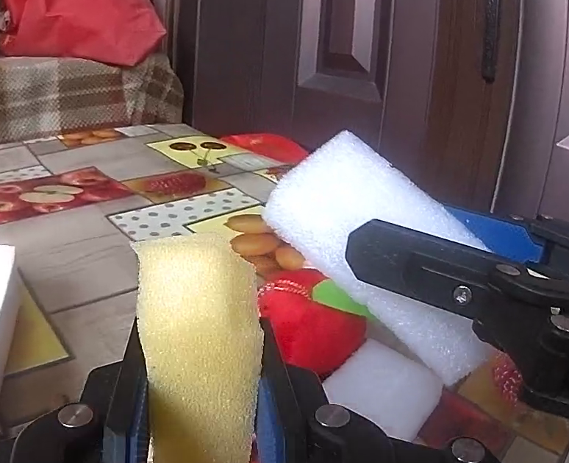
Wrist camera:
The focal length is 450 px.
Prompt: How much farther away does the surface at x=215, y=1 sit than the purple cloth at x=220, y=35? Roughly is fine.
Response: This photo doesn't show any purple cloth.

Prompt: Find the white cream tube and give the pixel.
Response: This image doesn't seem to have a white cream tube in it.

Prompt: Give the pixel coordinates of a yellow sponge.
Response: x=202, y=358

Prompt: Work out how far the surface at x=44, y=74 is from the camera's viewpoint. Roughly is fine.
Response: Roughly 66 cm.

